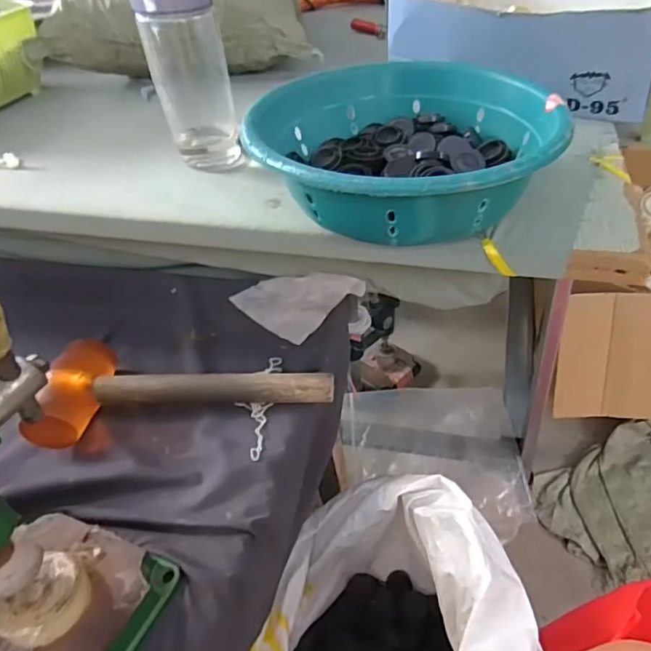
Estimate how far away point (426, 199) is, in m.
0.41
